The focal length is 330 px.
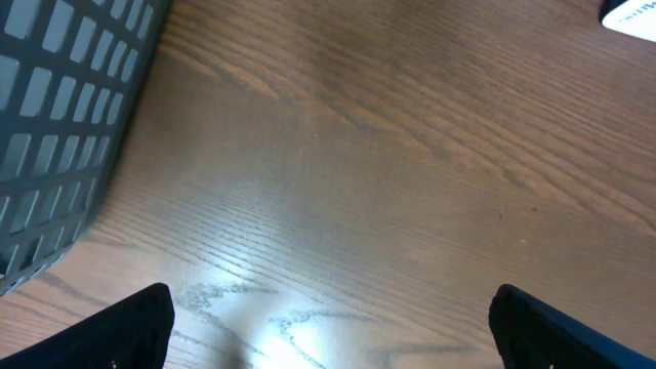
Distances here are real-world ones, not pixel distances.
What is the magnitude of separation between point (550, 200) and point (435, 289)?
0.157m

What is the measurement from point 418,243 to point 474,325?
113mm

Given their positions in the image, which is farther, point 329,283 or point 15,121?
point 329,283

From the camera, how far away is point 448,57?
0.333 metres

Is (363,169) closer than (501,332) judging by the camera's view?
No

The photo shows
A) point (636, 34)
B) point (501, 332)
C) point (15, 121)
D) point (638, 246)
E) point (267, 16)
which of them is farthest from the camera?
point (638, 246)

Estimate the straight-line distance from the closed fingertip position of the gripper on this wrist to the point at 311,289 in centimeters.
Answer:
25.8

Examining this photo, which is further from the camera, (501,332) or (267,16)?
(267,16)

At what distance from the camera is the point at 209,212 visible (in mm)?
328

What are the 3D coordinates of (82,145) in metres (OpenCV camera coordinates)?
(-0.177, -0.029, 0.235)

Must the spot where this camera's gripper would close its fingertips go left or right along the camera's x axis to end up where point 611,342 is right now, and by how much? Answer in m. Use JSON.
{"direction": "right", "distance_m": 0.054}

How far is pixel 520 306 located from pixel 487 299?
1.043 feet

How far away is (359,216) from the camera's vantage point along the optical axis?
0.340 metres

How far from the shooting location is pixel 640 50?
0.348 metres

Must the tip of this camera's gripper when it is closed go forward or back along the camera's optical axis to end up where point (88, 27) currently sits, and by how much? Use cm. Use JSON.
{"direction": "forward", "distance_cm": 9.6}

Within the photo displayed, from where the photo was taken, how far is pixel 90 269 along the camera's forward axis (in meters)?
0.324

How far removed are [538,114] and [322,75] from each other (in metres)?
0.229

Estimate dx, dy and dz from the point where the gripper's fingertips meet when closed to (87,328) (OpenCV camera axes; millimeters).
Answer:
(-48, -5, -29)

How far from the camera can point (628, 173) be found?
1.177ft

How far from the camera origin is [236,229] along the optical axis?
331 mm

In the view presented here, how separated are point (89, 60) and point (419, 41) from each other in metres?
0.277

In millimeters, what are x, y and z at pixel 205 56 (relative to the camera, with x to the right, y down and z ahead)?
(-119, -122, 315)

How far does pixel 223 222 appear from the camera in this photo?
33.0cm

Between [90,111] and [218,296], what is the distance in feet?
0.666

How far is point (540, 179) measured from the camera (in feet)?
1.153

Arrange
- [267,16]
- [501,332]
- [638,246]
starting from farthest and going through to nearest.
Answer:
[638,246]
[267,16]
[501,332]

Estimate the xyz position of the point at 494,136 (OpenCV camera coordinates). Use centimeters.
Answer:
(17.0, -5.1, 34.3)
